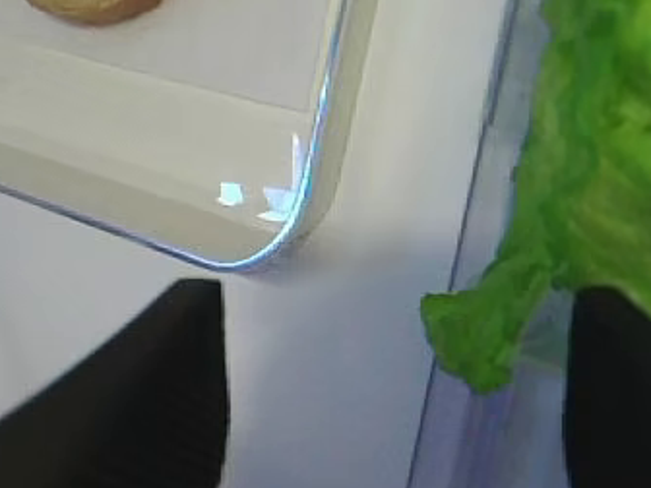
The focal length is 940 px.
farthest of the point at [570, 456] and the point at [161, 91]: point at [161, 91]
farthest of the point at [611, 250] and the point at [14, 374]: point at [14, 374]
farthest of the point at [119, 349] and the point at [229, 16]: point at [229, 16]
